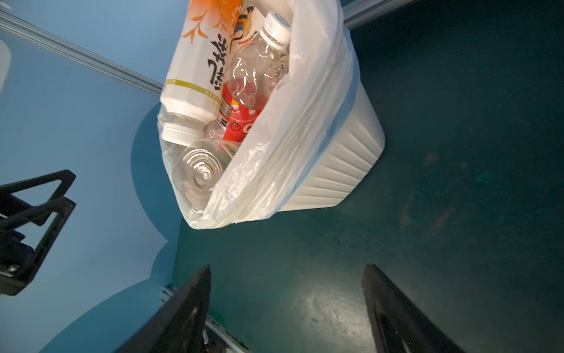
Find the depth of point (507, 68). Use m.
roughly 0.289 metres
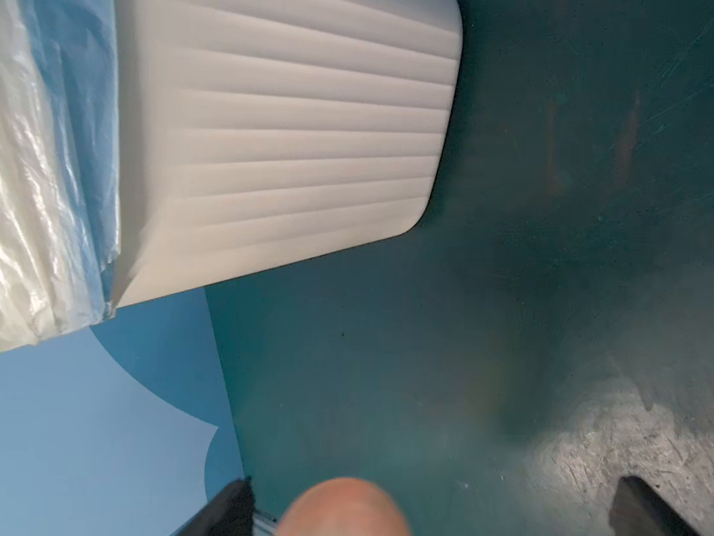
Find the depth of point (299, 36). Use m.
roughly 0.223 metres
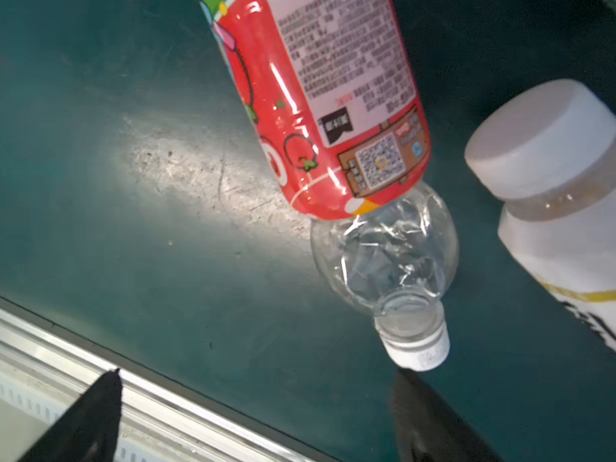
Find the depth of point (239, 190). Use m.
roughly 0.195 metres
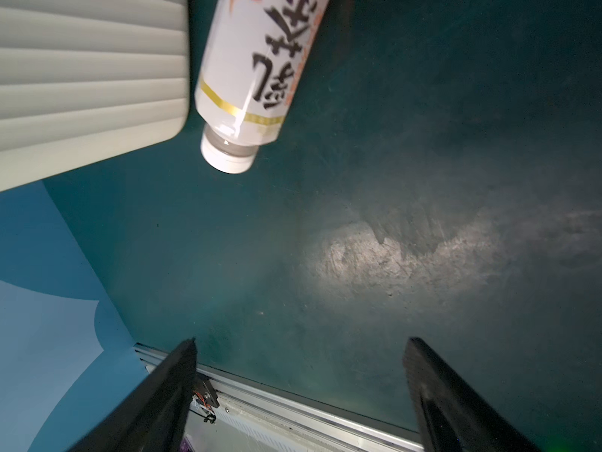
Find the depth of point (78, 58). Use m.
roughly 0.144 metres
